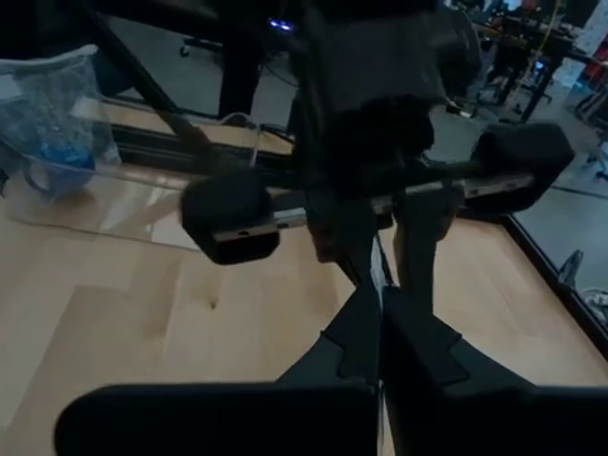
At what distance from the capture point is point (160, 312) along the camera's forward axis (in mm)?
397

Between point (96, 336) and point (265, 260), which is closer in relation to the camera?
point (96, 336)

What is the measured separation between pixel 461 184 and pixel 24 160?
0.431 metres

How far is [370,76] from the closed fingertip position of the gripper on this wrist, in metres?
0.097

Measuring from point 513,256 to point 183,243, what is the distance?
0.493m

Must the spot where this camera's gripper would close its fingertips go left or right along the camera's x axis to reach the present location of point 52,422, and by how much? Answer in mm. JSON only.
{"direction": "left", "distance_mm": 195}

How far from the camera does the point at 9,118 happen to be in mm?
416

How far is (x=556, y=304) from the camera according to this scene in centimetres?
55.2

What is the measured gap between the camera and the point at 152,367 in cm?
35.0

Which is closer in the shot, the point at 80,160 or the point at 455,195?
the point at 455,195

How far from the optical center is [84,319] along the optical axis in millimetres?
372

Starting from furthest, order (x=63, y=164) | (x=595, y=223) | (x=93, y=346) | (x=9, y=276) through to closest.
(x=595, y=223)
(x=63, y=164)
(x=9, y=276)
(x=93, y=346)

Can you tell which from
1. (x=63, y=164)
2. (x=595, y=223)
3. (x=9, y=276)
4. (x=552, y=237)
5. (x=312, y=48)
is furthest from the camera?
(x=595, y=223)

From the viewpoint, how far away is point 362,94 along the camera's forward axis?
163mm

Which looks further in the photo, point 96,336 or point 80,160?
point 80,160

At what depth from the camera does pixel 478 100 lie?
4.620 m

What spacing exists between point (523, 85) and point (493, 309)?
4780mm

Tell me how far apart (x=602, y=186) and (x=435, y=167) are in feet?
13.888

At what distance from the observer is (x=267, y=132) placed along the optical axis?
730 millimetres

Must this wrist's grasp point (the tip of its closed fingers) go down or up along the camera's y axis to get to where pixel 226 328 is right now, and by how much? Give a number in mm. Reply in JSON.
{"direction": "down", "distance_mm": 76}

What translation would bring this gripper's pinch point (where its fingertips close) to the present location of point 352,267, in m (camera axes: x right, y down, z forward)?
(0.004, 0.000, 0.089)

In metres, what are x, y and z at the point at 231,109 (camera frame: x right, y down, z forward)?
(-0.168, -0.278, 0.985)

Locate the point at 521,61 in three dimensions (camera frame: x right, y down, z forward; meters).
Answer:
(2.320, -1.779, 4.205)

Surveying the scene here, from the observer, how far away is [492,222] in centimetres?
69.9

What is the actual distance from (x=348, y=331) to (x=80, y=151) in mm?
499

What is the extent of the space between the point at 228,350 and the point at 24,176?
0.922ft

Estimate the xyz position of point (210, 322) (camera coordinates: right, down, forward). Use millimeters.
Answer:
(-88, 90, 401)
